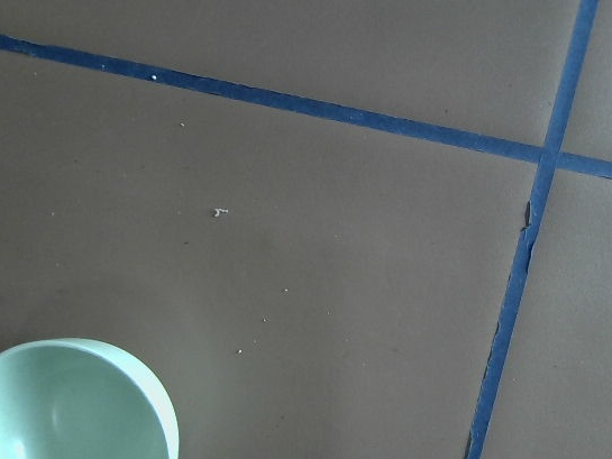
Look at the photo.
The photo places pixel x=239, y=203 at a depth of 0.336 meters.
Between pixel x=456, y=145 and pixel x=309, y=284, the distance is 0.127 meters.
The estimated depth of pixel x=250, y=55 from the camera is 0.328 meters.
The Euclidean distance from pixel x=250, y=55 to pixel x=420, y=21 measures 0.107 meters.
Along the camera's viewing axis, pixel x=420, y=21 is 0.313 meters out.
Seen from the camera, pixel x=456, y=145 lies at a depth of 0.315 meters.
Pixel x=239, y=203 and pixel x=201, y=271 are 0.051 meters apart.
